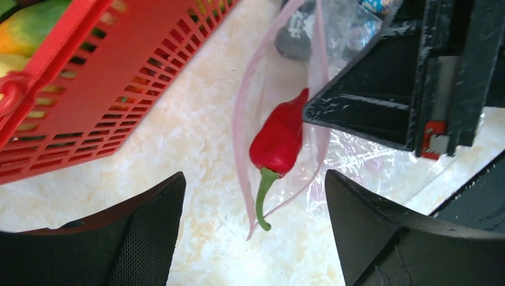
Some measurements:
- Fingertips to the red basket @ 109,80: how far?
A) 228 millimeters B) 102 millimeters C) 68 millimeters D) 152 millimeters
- A
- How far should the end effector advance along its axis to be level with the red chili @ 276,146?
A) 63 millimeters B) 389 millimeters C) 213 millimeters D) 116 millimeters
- A
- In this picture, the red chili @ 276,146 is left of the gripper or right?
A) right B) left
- A
